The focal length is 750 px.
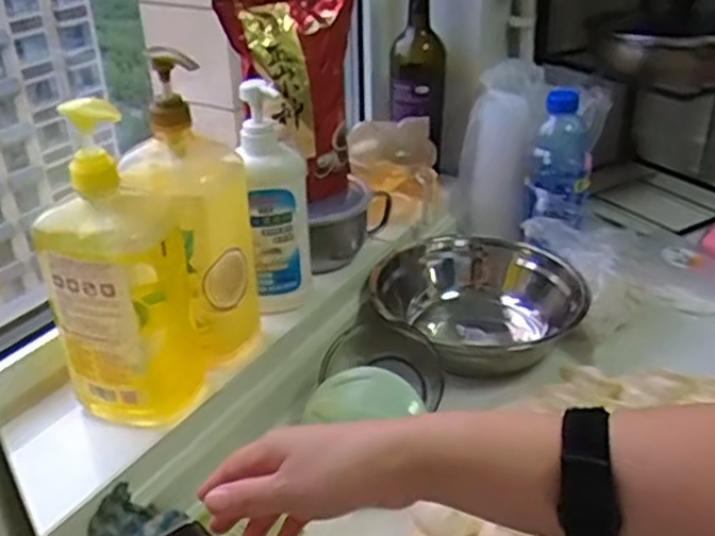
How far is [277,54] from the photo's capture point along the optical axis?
78.0 cm

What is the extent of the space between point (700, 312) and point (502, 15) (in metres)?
0.48

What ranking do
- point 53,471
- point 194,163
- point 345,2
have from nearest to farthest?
point 194,163 < point 53,471 < point 345,2

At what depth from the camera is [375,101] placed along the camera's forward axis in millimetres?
1094

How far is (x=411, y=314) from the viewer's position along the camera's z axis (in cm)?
89.6

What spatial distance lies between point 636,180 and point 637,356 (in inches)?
20.03

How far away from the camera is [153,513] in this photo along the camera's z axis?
25.09 inches

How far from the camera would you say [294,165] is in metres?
0.77

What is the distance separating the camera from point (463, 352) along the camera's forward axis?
2.665 feet

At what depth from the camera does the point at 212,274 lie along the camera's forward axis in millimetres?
689

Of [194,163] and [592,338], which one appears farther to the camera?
[592,338]

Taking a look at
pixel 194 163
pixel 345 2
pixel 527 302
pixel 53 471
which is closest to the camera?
pixel 194 163

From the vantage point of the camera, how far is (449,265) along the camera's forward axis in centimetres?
94.9

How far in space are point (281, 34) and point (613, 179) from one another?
2.437ft

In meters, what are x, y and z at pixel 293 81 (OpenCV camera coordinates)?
(-0.068, -0.198, 0.796)

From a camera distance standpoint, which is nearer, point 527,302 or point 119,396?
point 119,396

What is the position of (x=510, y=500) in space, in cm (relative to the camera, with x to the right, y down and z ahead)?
(7.4, 11.2, 36.4)

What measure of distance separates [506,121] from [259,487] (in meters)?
0.72

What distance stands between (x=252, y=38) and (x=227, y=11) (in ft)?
0.12

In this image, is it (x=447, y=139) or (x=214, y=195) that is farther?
(x=447, y=139)

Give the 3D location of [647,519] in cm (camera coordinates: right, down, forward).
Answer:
(12.7, 11.1, 33.0)

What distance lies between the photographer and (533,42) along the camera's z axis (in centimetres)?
104.9

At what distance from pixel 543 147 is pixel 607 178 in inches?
14.37
